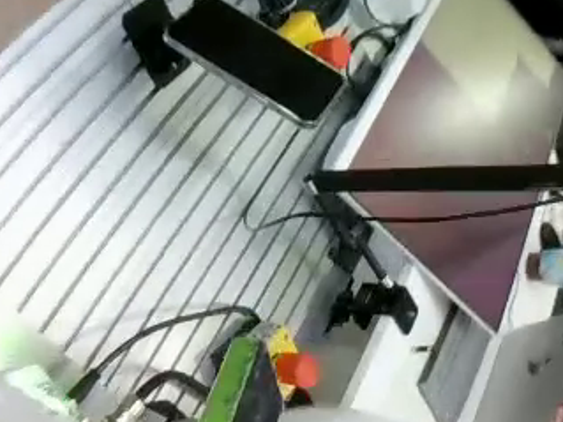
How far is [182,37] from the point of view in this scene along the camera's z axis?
0.553 metres

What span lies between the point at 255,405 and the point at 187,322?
1.812ft

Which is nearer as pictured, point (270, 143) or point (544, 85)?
point (270, 143)

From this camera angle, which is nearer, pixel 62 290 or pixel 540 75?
pixel 62 290

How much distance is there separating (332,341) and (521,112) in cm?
54.0

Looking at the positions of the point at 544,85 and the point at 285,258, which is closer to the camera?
the point at 285,258

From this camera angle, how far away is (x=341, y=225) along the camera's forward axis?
80.8 cm

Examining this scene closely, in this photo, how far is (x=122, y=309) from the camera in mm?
600

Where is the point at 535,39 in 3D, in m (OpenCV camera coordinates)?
(0.482, -0.324, 1.120)

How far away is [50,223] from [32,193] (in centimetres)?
3.2

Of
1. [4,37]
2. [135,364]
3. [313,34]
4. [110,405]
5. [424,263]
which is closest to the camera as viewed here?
[4,37]

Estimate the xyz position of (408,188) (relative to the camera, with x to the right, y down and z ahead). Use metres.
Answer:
(0.118, -0.021, 0.589)

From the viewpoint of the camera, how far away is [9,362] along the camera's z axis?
0.493 m

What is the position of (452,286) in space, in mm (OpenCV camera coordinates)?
(233, 106, 853)

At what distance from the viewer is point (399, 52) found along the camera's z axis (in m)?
0.889

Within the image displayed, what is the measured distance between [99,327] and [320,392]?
29.8cm

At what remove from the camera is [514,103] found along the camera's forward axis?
1037 mm

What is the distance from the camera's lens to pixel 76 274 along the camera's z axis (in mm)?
564

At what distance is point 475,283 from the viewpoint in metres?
0.895

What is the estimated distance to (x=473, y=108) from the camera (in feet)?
3.168

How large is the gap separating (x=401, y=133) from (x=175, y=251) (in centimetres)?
37.0

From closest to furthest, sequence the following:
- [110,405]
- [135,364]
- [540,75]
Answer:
[110,405], [135,364], [540,75]

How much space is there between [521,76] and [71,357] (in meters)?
0.884
